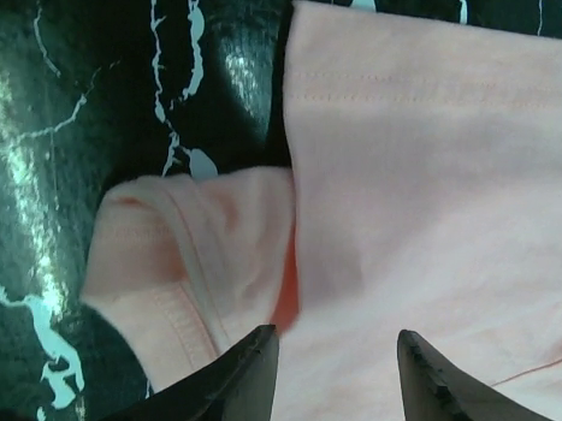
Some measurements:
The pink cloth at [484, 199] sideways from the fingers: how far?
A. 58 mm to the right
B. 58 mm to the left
A

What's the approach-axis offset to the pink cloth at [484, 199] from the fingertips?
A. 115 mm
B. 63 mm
B

